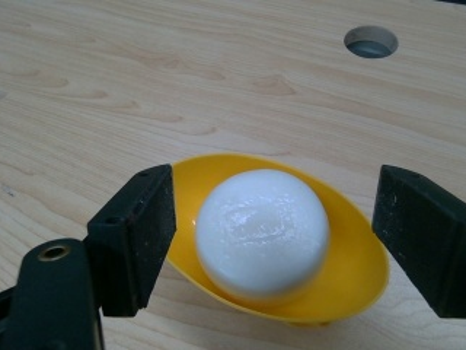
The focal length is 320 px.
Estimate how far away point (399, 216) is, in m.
0.091
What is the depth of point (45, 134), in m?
0.277
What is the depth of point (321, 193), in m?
0.168
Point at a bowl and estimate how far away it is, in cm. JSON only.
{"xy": [358, 274], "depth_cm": 15.2}
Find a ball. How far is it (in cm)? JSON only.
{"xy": [265, 231], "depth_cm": 14.6}
